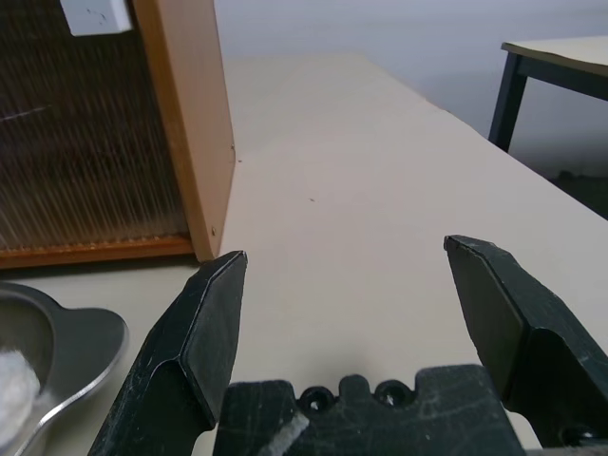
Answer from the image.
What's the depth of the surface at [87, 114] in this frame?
181 mm
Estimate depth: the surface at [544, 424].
67 mm
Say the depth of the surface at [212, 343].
78 mm
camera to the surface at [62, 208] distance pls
211 mm
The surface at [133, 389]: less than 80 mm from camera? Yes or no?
yes
